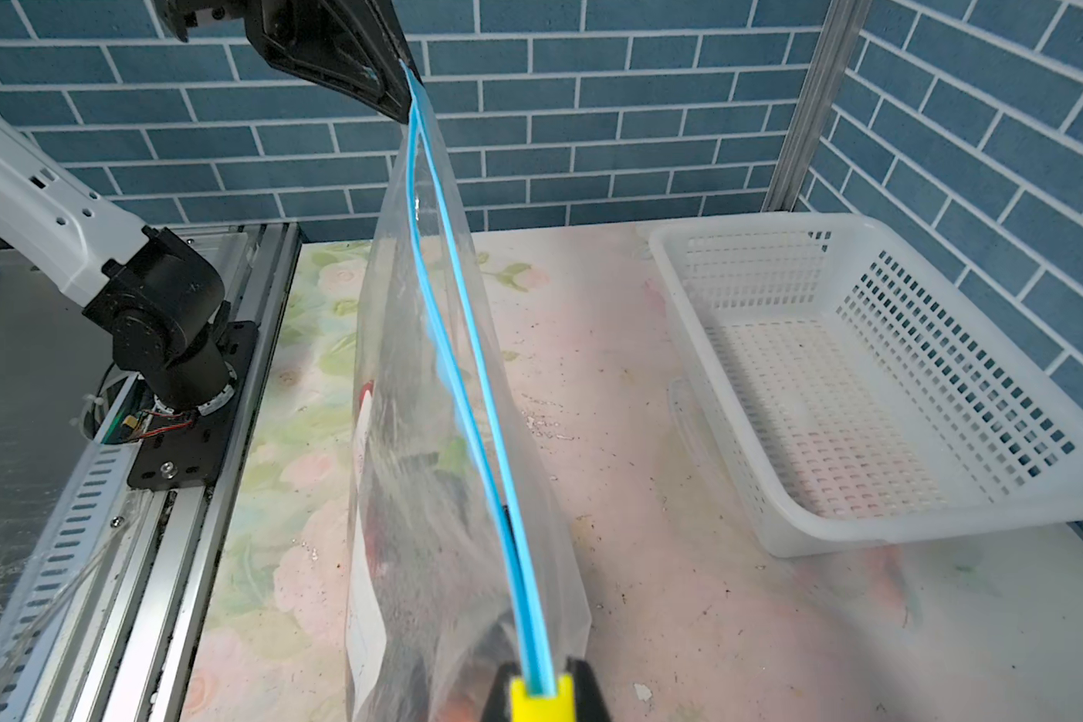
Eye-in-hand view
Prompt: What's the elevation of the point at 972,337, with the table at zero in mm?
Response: 97

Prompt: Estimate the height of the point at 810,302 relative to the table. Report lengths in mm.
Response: 33

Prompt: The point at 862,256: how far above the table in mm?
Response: 88

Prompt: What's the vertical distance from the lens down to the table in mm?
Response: 386

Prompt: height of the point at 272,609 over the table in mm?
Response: 0

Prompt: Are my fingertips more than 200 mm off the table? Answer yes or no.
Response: Yes

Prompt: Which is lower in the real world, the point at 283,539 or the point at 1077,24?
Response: point at 283,539

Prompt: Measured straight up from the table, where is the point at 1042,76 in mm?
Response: 243

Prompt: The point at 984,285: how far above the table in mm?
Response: 88

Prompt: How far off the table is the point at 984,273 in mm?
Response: 95

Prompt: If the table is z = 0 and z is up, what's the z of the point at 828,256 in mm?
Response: 81

